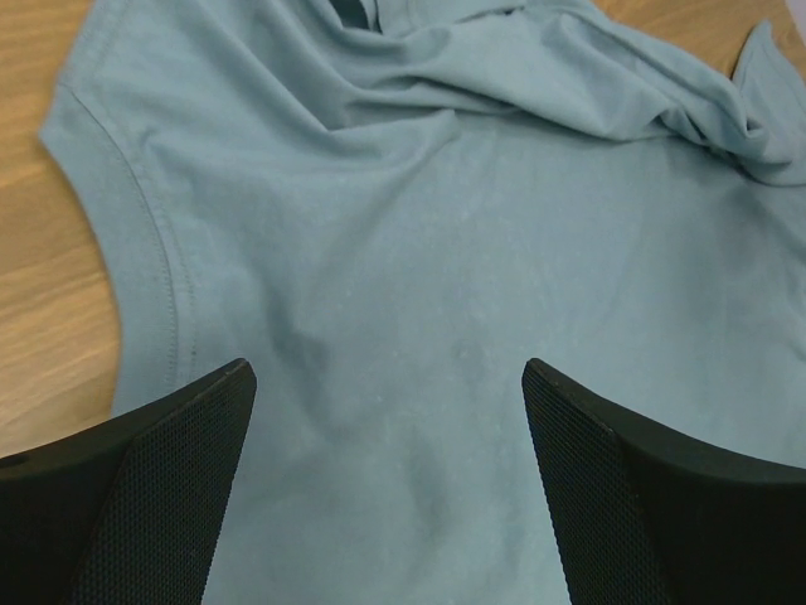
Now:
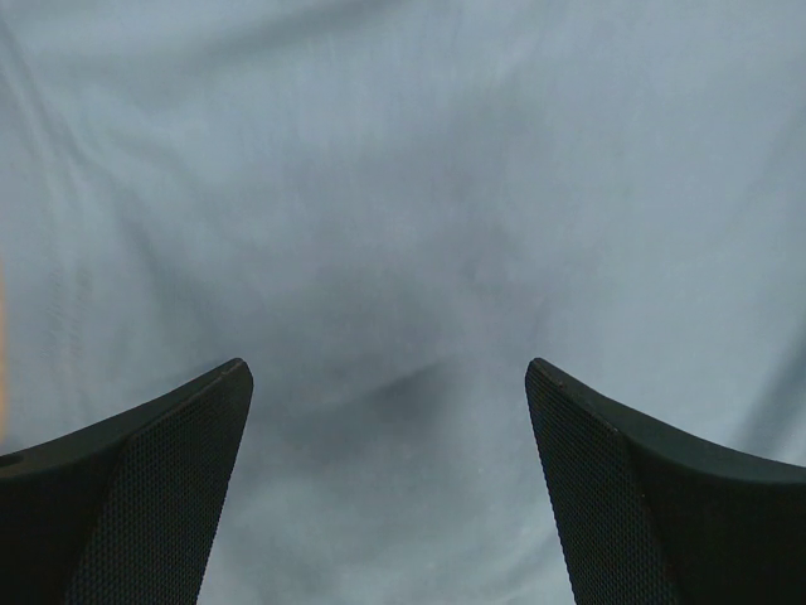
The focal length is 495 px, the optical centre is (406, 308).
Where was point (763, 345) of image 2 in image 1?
[546, 301]
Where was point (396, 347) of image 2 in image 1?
[250, 321]
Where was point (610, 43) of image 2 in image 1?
[387, 92]
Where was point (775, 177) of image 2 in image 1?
[521, 181]
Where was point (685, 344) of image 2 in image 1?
[488, 304]
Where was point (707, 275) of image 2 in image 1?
[492, 251]
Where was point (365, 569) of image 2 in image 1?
[247, 539]
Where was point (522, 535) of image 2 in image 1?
[389, 482]
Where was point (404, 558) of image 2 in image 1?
[284, 522]
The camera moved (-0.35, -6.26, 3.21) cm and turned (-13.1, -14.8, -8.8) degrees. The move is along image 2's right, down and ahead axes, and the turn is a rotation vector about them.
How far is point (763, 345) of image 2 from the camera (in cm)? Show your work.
Match in image 1: (546, 301)
Lens distortion: small
Corrected for the turn = (546, 301) rotated by (13.1, 14.8, 8.8) degrees = (714, 213)
Disparity in y = 213 - 345 = -132 px
Pixels from centre = 213 - 308 = -95 px
Depth = (focal length * move down - pixels from centre * move ahead) / disparity = (495 * (-6.26) - (-95) * 3.21) / (-132) = (-3098.7 - (-304.95)) / (-132) = -2793.75 / (-132) = 21.2 cm
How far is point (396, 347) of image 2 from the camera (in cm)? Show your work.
Match in image 1: (250, 321)
Lens distortion: small
Corrected for the turn = (250, 321) rotated by (13.1, 14.8, 8.8) degrees = (389, 194)
Disparity in y = 194 - 347 = -153 px
Pixels from centre = 194 - 308 = -114 px
Depth = (focal length * move down - pixels from centre * move ahead) / disparity = (495 * (-6.26) - (-114) * 3.21) / (-153) = (-3098.7 - (-365.94)) / (-153) = -2732.76 / (-153) = 17.9 cm
